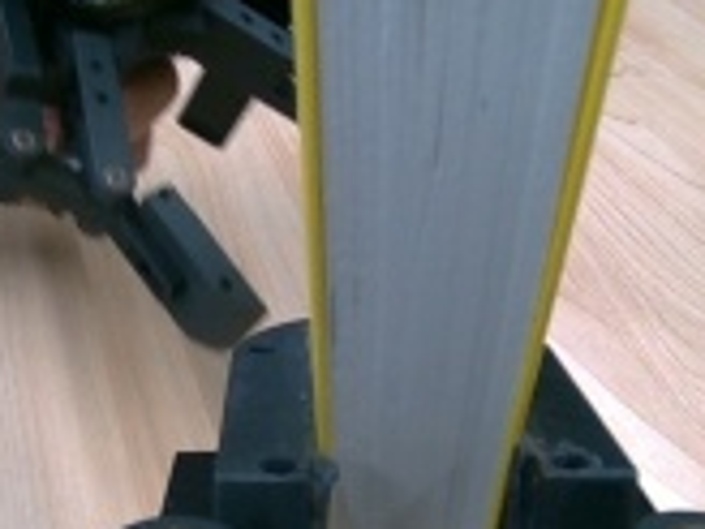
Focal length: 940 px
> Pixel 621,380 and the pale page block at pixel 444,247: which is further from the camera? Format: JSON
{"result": "pixel 621,380"}
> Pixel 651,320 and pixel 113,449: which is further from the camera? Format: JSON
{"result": "pixel 651,320"}
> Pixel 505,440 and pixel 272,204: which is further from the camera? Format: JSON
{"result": "pixel 272,204"}
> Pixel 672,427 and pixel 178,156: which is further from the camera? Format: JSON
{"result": "pixel 178,156"}
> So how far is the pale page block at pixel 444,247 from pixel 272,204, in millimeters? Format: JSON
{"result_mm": 327}
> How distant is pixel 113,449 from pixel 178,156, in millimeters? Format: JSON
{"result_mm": 167}
